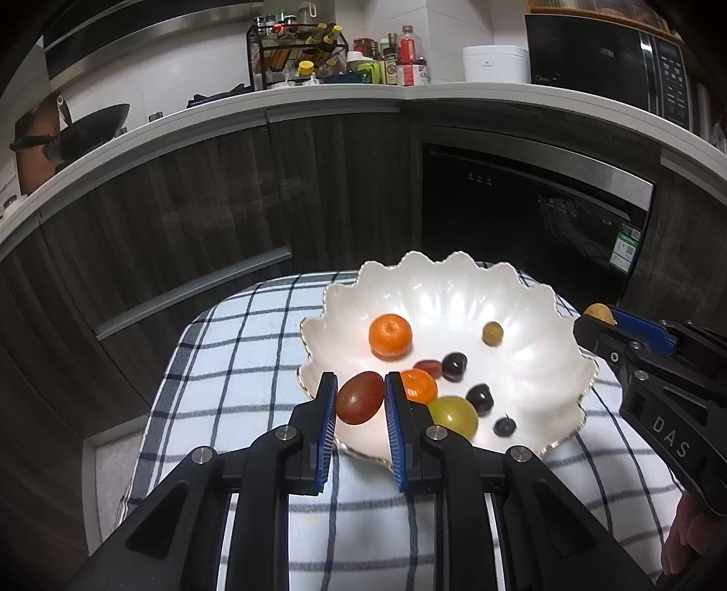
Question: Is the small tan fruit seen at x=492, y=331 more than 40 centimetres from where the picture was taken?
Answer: No.

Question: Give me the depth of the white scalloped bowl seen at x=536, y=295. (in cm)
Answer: 28 centimetres.

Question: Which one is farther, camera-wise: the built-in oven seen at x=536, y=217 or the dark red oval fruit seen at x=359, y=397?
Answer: The built-in oven.

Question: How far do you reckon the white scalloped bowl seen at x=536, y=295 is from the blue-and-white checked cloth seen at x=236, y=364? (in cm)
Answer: 37 centimetres.

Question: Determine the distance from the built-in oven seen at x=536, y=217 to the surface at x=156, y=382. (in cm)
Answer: 106 centimetres.

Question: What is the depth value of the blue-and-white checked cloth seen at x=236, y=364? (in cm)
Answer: 31 centimetres.

